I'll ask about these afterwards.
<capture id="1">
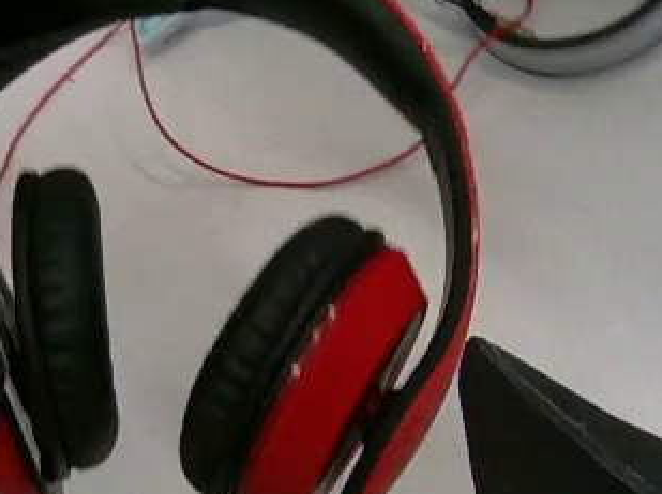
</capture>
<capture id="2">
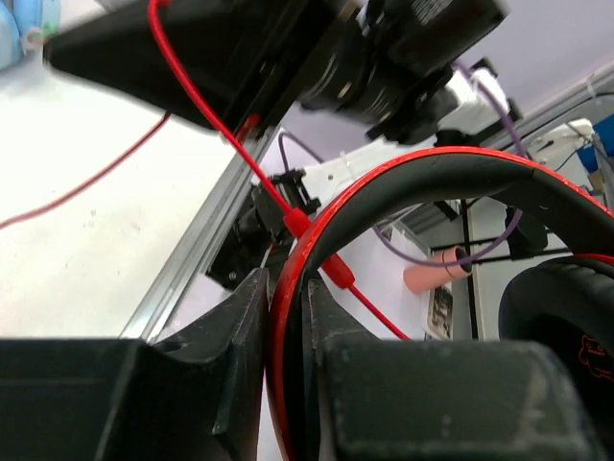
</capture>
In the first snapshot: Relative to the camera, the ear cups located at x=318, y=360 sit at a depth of 203 mm.
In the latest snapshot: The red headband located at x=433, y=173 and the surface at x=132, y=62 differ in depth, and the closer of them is the red headband located at x=433, y=173.
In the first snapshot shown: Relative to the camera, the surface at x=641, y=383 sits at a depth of 410 mm.
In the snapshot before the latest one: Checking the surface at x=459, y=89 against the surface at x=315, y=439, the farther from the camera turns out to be the surface at x=459, y=89.
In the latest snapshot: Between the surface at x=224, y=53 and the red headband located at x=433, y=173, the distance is 109 mm.
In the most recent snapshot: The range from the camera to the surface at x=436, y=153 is 133 mm.
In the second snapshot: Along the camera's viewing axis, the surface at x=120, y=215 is 474 mm out.
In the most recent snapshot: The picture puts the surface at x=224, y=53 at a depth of 173 mm.
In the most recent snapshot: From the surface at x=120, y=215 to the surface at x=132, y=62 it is 350 mm.
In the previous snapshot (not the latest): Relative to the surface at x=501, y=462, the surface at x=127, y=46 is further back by 505 mm.
